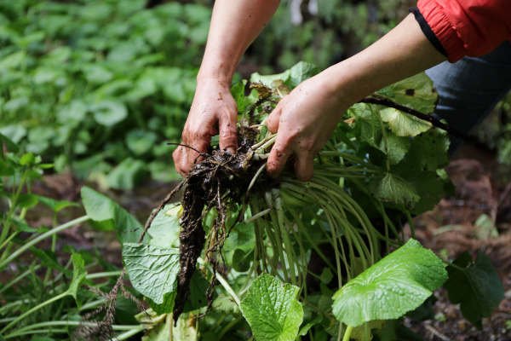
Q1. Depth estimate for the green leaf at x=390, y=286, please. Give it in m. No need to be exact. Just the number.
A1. 0.96

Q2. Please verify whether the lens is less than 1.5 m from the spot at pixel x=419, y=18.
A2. yes

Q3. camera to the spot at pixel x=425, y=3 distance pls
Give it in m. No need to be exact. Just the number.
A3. 0.97

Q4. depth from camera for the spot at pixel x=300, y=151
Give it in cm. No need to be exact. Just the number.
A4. 105

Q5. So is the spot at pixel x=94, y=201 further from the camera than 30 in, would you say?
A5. yes

